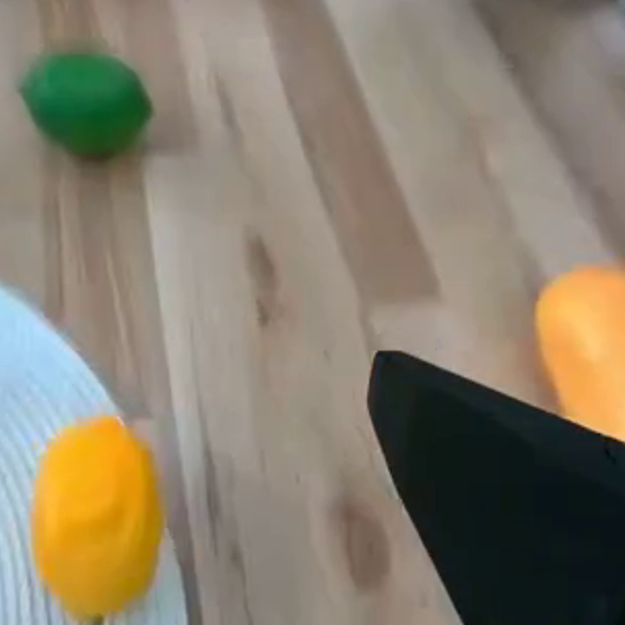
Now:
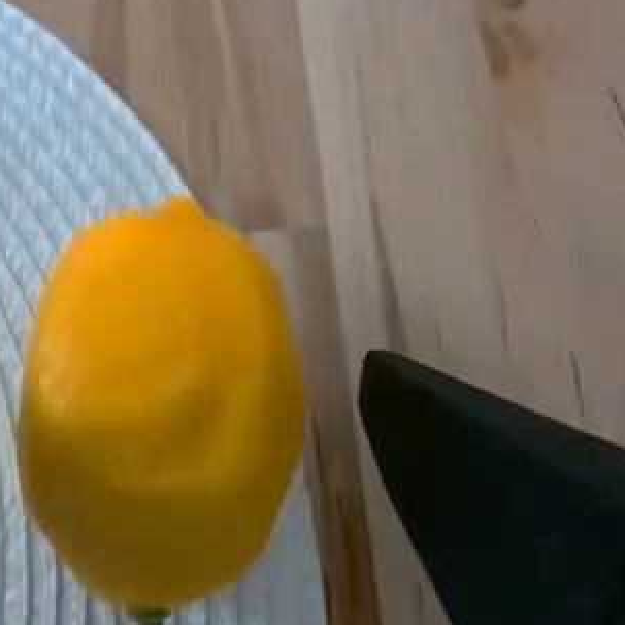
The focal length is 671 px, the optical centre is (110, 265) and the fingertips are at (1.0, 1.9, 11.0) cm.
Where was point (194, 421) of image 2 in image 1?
[113, 519]
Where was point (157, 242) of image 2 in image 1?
[97, 438]
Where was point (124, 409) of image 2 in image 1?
[81, 518]
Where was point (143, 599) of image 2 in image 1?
[93, 608]
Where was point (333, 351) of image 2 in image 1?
[178, 486]
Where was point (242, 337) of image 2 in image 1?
[134, 477]
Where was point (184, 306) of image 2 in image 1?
[103, 469]
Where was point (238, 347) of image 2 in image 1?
[132, 482]
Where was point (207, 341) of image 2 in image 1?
[118, 481]
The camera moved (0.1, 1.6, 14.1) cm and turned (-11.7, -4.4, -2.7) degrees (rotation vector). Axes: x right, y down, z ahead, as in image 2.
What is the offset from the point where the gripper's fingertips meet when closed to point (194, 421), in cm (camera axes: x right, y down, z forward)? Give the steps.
In image 1: (113, 519)
Lens distortion: small
With the camera's turn undone = (113, 519) rotated by (11.7, 4.4, 2.7) degrees = (155, 373)
Shift in y = 373 - 421 = -48 px
Pixels from centre = 373 - 265 = 108 px
Depth = (focal length × move down - pixels from centre × move ahead) / shift = (671 × 1.6 - 108 × 14.1) / (-48) = (1073.6 - 1522.8) / (-48) = -449.2 / (-48) = 9.4 cm
Right of the camera = (x - centre x) × depth / focal length = (194 - 110) × 9.4 / 671 = 1.2 cm
Down from the camera = (y - centre y) × depth / focal length = (421 - 265) × 9.4 / 671 = 2.2 cm
From the fingertips = (right, down, depth) - fingertips = (1.2, 2.2, 9.4) - (1.0, 1.9, 11.0) = (0.2, 0.3, -1.6) cm
Between the fingers? yes
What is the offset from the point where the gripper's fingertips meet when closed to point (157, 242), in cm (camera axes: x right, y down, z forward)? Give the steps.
In image 1: (97, 438)
Lens distortion: small
With the camera's turn undone = (97, 438) rotated by (11.7, 4.4, 2.7) degrees = (144, 298)
Shift in y = 298 - 242 = 56 px
Pixels from centre = 298 - 265 = 33 px
Depth = (focal length × move down - pixels from centre × move ahead) / shift = (671 × 1.6 - 33 × 14.1) / 56 = (1073.6 - 465.3) / 56 = 608.3 / 56 = 10.9 cm
Right of the camera = (x - centre x) × depth / focal length = (157 - 110) × 10.9 / 671 = 0.8 cm
Down from the camera = (y - centre y) × depth / focal length = (242 - 265) × 10.9 / 671 = -0.4 cm
From the fingertips = (right, down, depth) - fingertips = (0.8, -0.4, 10.9) - (1.0, 1.9, 11.0) = (-0.2, -2.3, -0.1) cm
Between the fingers? no
